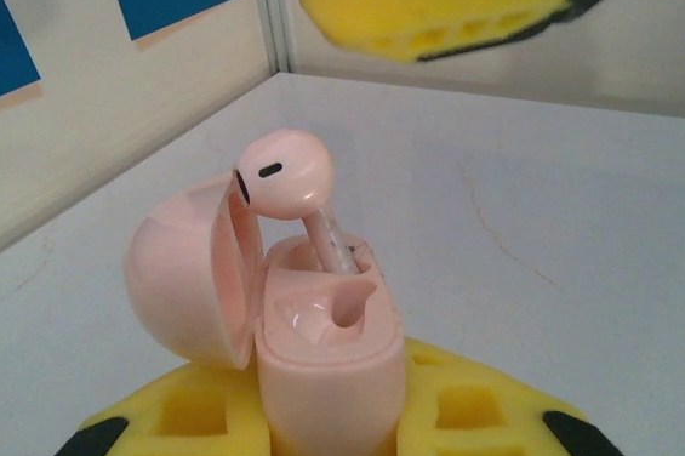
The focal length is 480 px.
Question: The pink earbud — depth? In millimetres, please. Answer in JSON.
Answer: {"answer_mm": 75}

Question: How wide is the lid from the gripper's point of view? In millimetres, please. Answer in JSON.
Answer: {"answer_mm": 20}

Question: how far apart the lid at (194, 260) and the pink earbud at (285, 170)
In millimetres, please. Answer in JSON.
Answer: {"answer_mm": 20}

